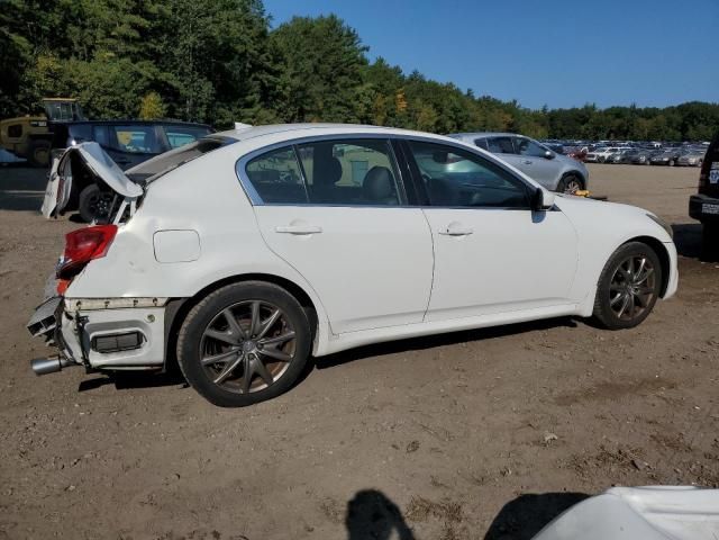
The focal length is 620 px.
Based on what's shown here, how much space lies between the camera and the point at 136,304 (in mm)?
3260

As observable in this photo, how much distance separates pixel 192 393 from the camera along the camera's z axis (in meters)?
3.80

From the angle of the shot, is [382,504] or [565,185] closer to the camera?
[382,504]

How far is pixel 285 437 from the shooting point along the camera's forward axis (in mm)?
3289

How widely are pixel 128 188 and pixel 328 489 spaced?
1856mm

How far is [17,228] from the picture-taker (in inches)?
382

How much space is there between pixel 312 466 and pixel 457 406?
1.02 metres

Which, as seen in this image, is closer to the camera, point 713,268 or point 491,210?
point 491,210

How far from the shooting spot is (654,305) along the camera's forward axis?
529 cm

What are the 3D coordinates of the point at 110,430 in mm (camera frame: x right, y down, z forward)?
(-1352, 870, 3357)

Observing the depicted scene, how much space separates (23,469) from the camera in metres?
2.97

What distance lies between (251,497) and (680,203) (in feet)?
48.7

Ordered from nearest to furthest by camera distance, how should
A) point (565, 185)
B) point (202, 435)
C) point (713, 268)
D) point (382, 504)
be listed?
point (382, 504), point (202, 435), point (713, 268), point (565, 185)

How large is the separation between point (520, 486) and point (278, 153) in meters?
2.23

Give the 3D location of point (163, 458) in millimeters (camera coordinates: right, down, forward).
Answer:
(-982, 942, 3094)

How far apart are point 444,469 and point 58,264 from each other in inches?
92.3

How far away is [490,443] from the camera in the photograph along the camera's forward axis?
3.22 m

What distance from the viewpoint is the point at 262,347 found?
3557mm

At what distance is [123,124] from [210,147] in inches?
336

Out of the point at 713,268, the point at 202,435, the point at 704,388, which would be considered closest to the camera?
the point at 202,435

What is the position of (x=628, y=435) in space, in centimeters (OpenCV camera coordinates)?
(144, 88, 329)

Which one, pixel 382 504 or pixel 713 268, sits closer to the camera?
pixel 382 504

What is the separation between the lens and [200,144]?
4.03m
